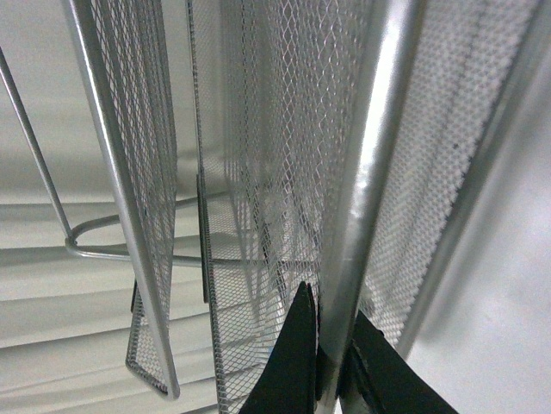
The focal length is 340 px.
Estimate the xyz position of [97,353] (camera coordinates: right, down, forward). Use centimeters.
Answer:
(-32.0, 25.5, 61.0)

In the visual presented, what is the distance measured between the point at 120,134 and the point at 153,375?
165 mm

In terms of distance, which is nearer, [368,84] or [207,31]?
[368,84]

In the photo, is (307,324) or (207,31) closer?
(307,324)

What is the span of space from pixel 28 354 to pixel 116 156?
0.637 meters

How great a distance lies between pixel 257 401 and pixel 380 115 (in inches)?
2.21

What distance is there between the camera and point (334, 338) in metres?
0.079

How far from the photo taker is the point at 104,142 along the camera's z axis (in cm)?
9.8

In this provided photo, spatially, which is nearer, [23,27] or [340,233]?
[340,233]

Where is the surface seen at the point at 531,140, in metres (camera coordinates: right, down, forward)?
(0.105, -0.029, 0.139)

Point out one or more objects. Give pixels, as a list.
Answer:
- wire-mesh rack (259, 129)

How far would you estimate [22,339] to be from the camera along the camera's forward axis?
536mm

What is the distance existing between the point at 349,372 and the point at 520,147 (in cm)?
12.9

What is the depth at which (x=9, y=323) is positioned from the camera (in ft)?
1.693

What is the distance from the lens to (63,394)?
2.089ft

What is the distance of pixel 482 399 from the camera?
0.588 feet

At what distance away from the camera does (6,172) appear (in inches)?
16.09

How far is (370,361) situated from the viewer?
6.9cm
